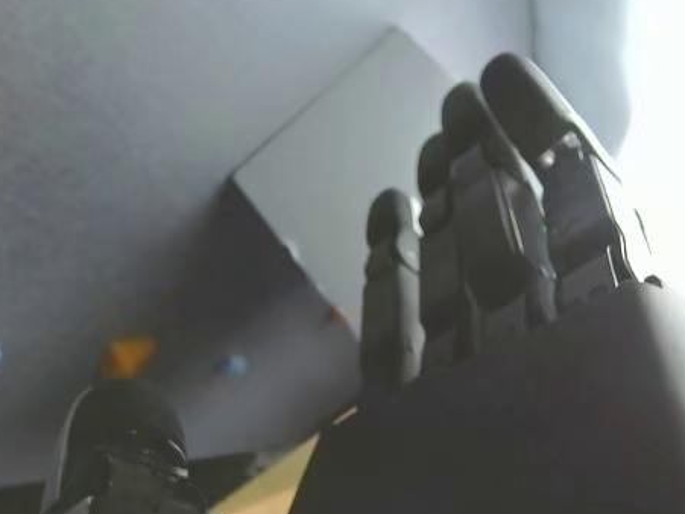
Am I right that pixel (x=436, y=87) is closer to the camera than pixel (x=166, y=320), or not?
yes
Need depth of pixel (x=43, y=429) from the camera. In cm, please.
Approximately 43.1 cm.
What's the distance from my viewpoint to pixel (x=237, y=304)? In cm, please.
Depth: 45.3 cm.
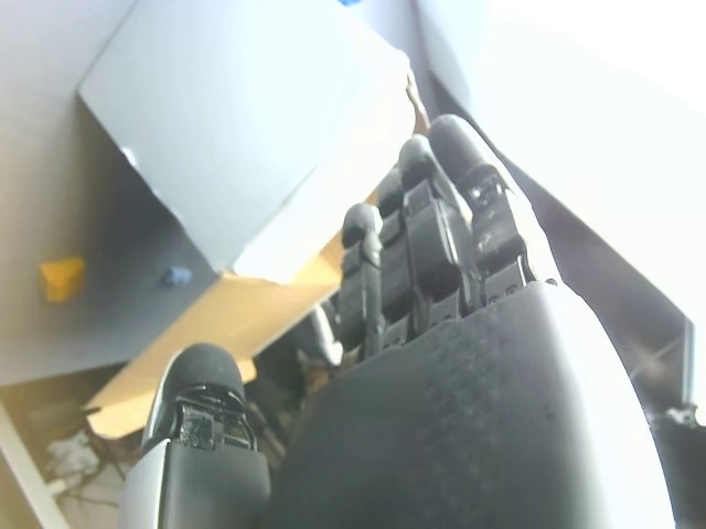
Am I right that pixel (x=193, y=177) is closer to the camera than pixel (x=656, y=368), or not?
yes
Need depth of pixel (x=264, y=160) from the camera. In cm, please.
Approximately 18.6 cm.
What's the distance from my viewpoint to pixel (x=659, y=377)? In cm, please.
Depth: 44.1 cm.
